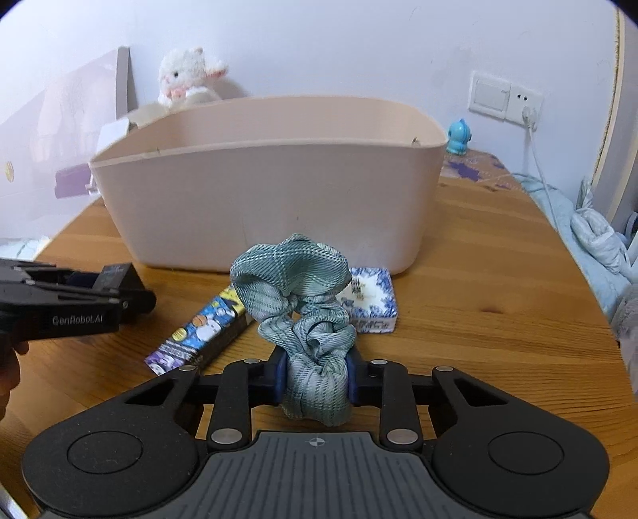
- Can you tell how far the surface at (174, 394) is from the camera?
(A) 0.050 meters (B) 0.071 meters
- (B) 0.071 meters
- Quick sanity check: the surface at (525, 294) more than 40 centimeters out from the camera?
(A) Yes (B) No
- (B) No
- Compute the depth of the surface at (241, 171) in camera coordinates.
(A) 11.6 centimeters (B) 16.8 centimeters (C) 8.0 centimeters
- (B) 16.8 centimeters
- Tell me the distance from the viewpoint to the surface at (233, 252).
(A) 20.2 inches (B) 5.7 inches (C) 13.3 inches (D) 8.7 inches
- (D) 8.7 inches
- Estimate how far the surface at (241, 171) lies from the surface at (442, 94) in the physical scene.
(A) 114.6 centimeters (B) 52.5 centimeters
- (B) 52.5 centimeters
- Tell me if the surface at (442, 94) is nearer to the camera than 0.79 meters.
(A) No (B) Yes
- (B) Yes
